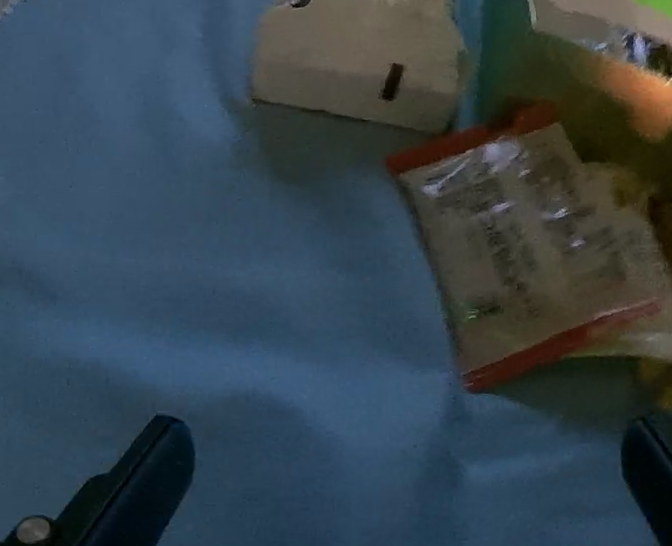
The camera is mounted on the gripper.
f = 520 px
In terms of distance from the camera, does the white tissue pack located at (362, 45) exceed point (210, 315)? yes
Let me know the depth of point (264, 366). ~16.3 cm
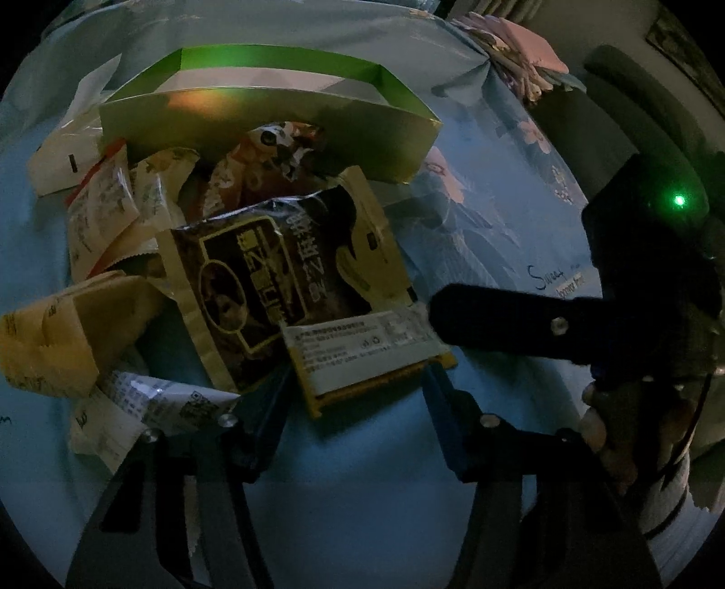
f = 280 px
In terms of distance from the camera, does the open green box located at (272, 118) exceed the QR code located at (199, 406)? yes
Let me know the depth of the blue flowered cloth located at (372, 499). ~10.1 cm
